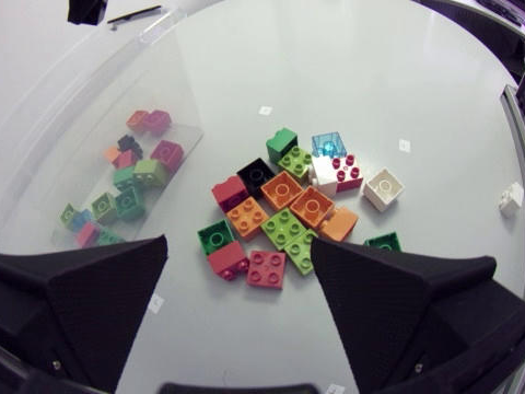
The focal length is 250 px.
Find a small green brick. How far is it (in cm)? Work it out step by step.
Location: (283, 141)
Edge pixels: (269, 155), (293, 132)
Size in pixels = √((293 - 269)² + (155 - 132)²) = 33 px
Real size ≈ 3.7 cm
Distance = focal length · real size / size in pixels = 250 · 3.7 / 33 = 28.0 cm
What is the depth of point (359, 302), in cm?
5.5
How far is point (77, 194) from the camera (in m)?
0.182
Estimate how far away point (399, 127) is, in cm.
27.3
